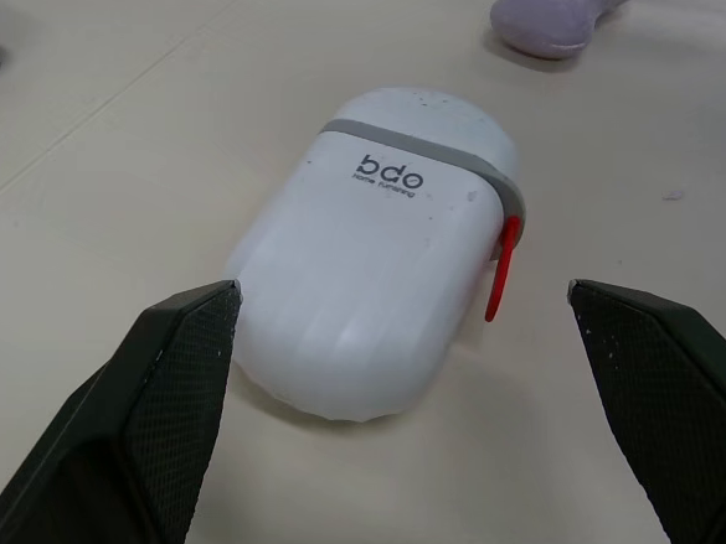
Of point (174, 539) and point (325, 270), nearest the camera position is point (174, 539).
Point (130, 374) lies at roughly 6 cm from the camera.
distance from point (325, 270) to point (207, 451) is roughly 5 cm
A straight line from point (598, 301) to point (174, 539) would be 8 cm long.
